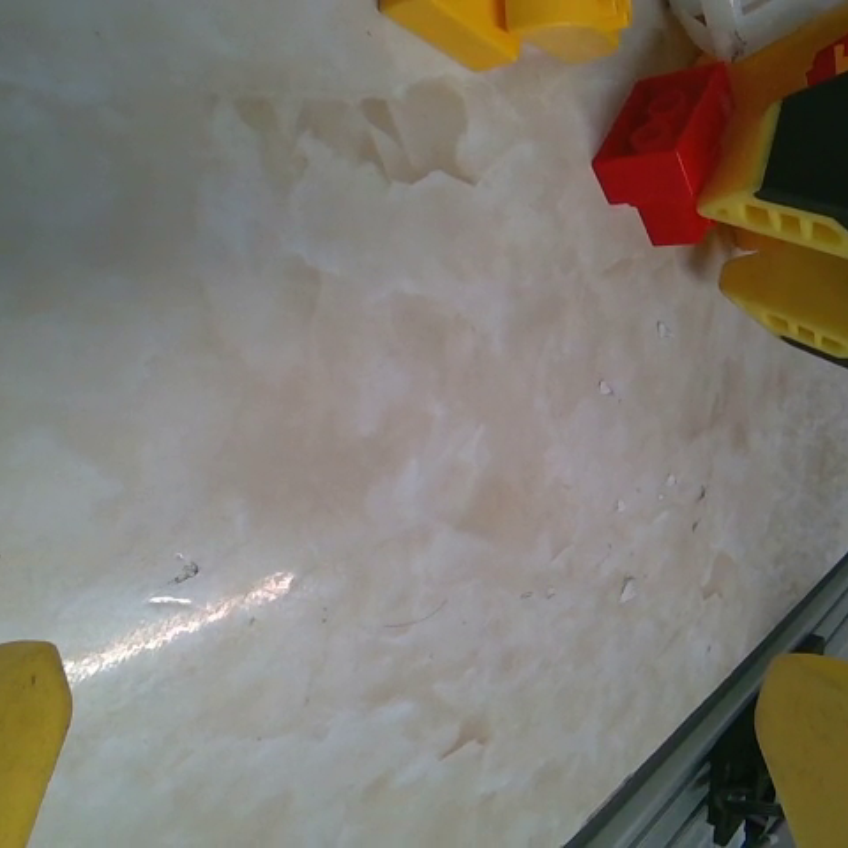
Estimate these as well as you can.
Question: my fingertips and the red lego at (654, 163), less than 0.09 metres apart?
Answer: No

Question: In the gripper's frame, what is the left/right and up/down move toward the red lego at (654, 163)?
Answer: 0.081 metres to the right / 0.050 metres up

